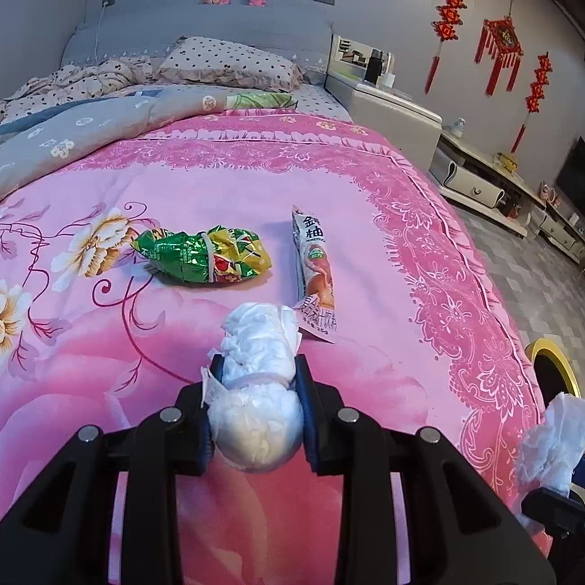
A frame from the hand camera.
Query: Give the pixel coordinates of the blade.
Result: no blade in this image
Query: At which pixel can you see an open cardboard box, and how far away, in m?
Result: not found
